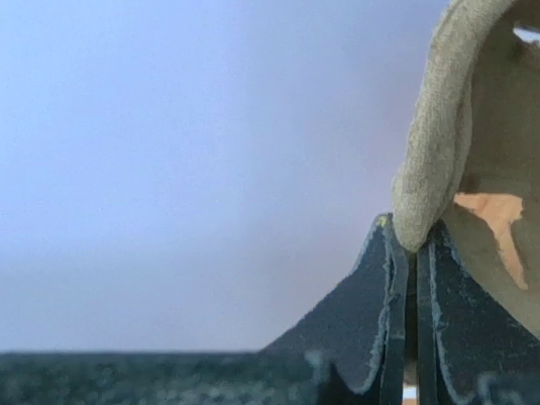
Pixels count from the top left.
**Question:** pixel (147,37) further from lens than pixel (351,143)
Write 1 for yes and 0 for no.
**Answer:** 0

**Question:** Tell me which of pixel (412,280) and pixel (21,131) sits nearer to the lens.
**Answer:** pixel (412,280)

**Question:** Say how far pixel (351,143) is from pixel (360,9). In cm, please.
**Answer:** 16.3

**Question:** Pixel (89,202) is less than 200 cm from camera, true? Write 1 for yes and 0 for no.
**Answer:** 1

**Question:** How far is pixel (89,202) from pixel (412,280) (cm)?
**Answer:** 59.8

